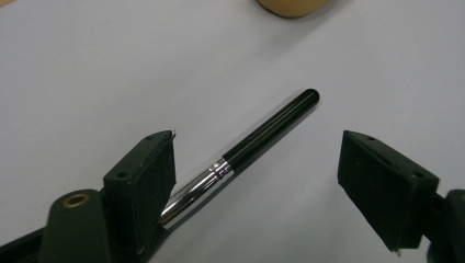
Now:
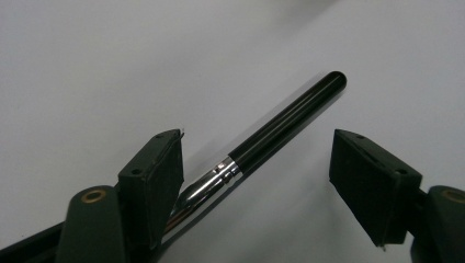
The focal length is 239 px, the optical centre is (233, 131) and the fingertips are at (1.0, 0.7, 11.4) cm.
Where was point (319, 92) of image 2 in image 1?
[297, 106]
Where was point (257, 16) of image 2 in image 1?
[247, 41]
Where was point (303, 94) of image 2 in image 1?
[284, 107]
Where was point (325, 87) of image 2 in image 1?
[301, 101]
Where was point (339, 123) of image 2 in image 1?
[314, 131]
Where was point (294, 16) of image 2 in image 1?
[280, 41]
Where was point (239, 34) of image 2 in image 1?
[232, 56]
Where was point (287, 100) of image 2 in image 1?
[272, 112]
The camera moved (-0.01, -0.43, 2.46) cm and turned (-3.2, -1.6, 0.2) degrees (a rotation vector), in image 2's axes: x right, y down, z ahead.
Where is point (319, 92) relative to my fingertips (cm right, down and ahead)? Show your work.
Same point in image 1: (297, 106)
Lens distortion: small
Without the rotation = (297, 106) rotated by (3.2, 1.6, -0.2) degrees = (305, 92)
Shift in x = 305 - 319 = -14 px
Pixels from centre = 305 - 233 = 72 px
Depth = (focal length · move right - pixels from centre · move ahead) / shift = (239 · (-0.01) - 72 · 2.46) / (-14) = (-2.39 - 177.12) / (-14) = -179.51 / (-14) = 12.8 cm
Right of the camera = (x - centre x) · depth / focal length = (319 - 233) · 12.8 / 239 = 4.6 cm
Down from the camera = (y - centre y) · depth / focal length = (92 - 131) · 12.8 / 239 = -2.1 cm
Offset = (right, down, depth) - fingertips = (4.6, -2.1, 12.8) - (1.0, 0.7, 11.4) = (3.6, -2.8, 1.4) cm
Between the fingers? no
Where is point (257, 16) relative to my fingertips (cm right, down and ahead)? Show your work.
Same point in image 1: (247, 41)
Lens distortion: small
Without the rotation = (247, 41) rotated by (3.2, 1.6, -0.2) degrees = (254, 25)
Shift in y = 25 - 16 = 9 px, too small to triangulate
Depth ≈ 15.2 cm
Right of the camera = (x - centre x) · depth / focal length = (257 - 233) · 15.2 / 239 = 1.5 cm
Down from the camera = (y - centre y) · depth / focal length = (16 - 131) · 15.2 / 239 = -7.3 cm
Offset = (right, down, depth) - fingertips = (1.5, -7.3, 15.2) - (1.0, 0.7, 11.4) = (0.5, -8.0, 3.8) cm
Between the fingers? no
